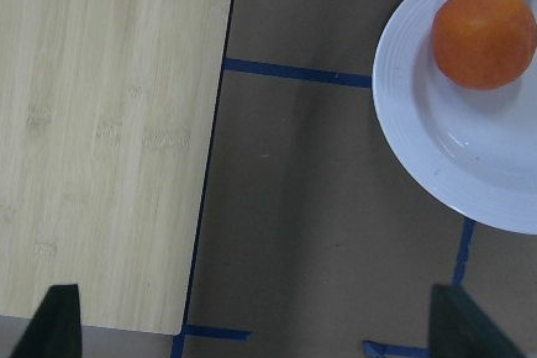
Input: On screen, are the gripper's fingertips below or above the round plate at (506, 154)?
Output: below
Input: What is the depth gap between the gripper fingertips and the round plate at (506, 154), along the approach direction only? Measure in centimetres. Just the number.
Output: 33.6
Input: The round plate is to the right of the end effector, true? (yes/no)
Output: yes
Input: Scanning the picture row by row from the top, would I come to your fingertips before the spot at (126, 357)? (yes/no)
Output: yes
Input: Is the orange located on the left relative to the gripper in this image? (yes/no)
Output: no
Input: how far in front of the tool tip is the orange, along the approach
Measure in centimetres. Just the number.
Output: 28.3
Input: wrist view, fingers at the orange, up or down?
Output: up
